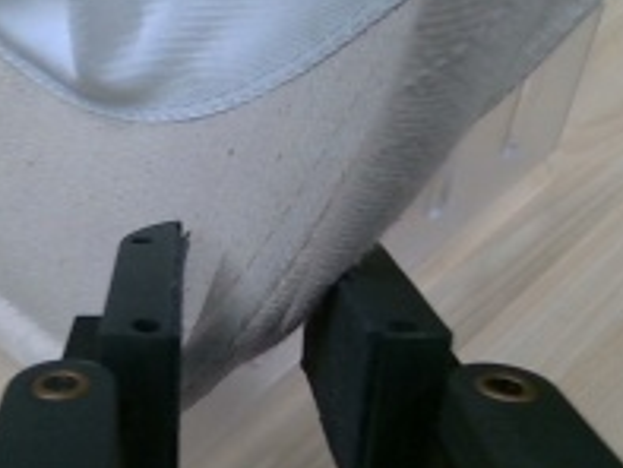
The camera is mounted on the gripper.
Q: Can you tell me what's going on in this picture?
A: Two black gripper jaws are positioned around the edge of a beige fabric item with a pale blue section, above a light wood-grain surface with a clear plastic piece nearby.
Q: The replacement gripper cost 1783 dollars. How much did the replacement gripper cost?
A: 1783 dollars
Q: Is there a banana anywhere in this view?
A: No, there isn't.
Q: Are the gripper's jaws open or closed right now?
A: The gripper is open, with a gap between its two black jaws.
Q: Which is the closer of the two, the spot at pixel 7,143 or the surface at 153,377? Return JSON.
A: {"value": "surface at 153,377"}
Q: Are the camera and the surface at 260,112 separated by more than 20 cm? Return JSON.
A: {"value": false}
